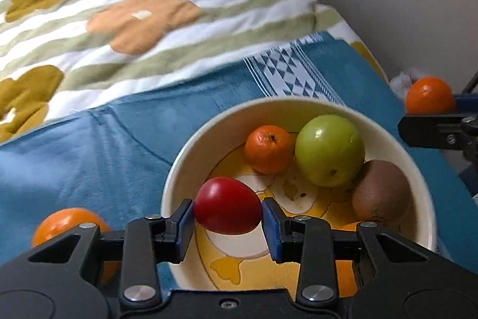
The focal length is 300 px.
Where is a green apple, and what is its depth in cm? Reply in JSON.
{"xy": [329, 150], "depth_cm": 20.2}
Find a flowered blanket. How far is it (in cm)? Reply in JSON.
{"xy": [137, 19], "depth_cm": 69.5}
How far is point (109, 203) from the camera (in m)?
0.222
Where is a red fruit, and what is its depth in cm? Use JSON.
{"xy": [227, 211], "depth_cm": 13.7}
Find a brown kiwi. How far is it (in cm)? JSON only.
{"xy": [381, 192], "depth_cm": 18.5}
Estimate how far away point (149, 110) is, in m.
0.280
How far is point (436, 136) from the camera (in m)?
0.124
